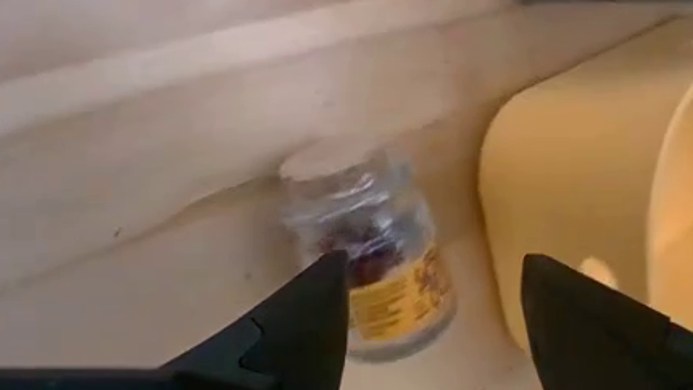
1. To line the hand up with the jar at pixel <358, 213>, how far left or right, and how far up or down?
The move is 1.5 cm to the left and 0.2 cm up.
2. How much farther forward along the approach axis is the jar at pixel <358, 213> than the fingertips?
Something like 3.2 cm.
